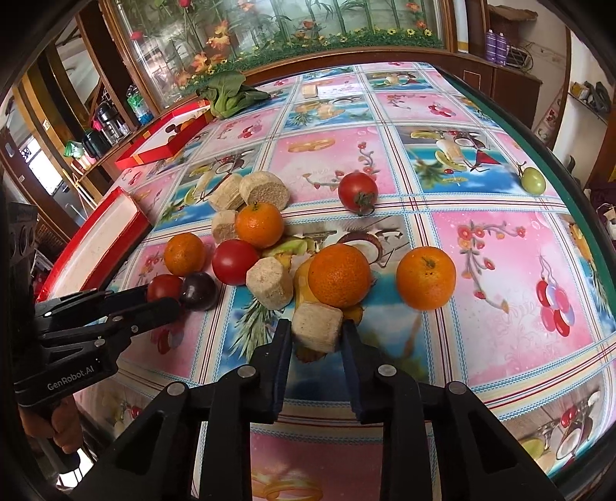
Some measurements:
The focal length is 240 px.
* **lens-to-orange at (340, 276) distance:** 11.9 centimetres.
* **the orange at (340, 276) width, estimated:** 3.4 centimetres.
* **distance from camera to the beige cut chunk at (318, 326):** 11.2 centimetres.
